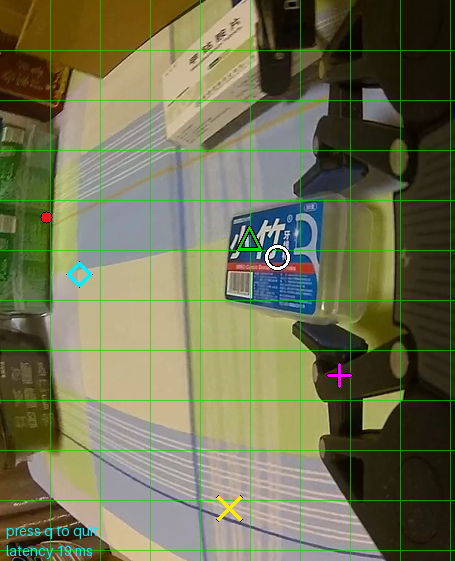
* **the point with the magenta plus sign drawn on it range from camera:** 3.5 inches.
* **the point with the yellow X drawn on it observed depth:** 8.9 inches.
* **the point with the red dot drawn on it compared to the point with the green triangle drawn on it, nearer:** The point with the green triangle drawn on it.
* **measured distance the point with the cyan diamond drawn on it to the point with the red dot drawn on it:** 4.7 inches.
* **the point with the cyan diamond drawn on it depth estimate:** 14.6 inches.
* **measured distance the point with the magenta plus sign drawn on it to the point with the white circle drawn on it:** 2.7 inches.
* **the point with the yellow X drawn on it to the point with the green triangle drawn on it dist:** 8.1 inches.
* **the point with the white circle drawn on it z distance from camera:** 5.7 inches.
